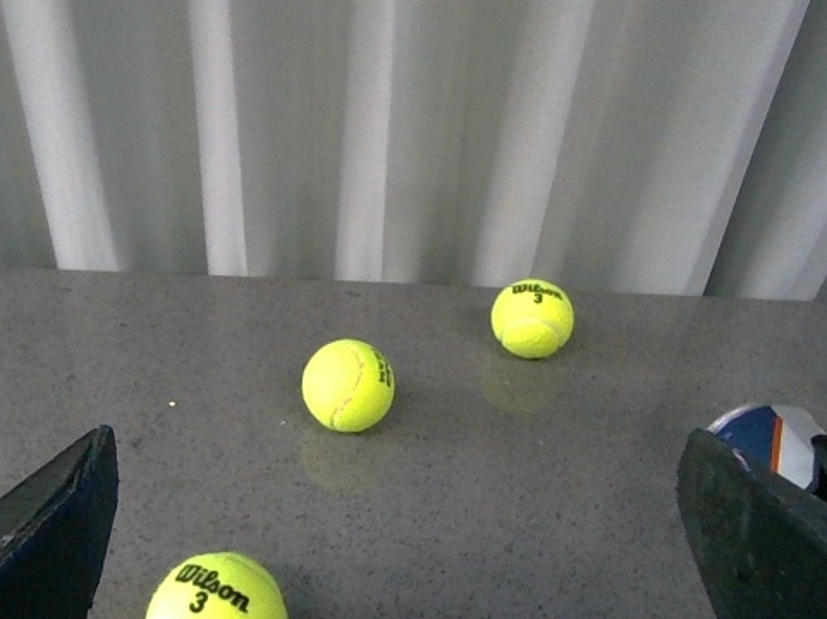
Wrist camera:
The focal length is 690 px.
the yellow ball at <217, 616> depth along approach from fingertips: 123 millimeters
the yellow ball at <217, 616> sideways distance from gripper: Left by 59 millimeters
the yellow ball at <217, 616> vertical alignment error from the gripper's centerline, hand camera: Down by 206 millimeters
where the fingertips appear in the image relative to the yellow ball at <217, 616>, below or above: Above
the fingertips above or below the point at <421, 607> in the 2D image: Above
